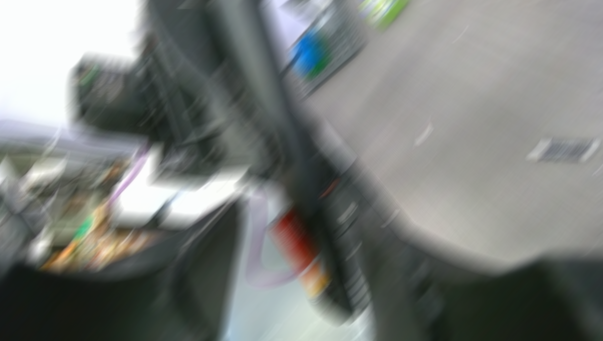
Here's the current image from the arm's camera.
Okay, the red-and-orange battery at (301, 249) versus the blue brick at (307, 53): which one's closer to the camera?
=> red-and-orange battery
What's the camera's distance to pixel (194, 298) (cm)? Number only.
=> 8.3
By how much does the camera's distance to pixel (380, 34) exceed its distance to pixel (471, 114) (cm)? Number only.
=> 11.5
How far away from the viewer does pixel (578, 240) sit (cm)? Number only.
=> 26.6
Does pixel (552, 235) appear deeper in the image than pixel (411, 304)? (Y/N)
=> Y.
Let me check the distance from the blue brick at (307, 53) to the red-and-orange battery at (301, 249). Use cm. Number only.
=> 43.2
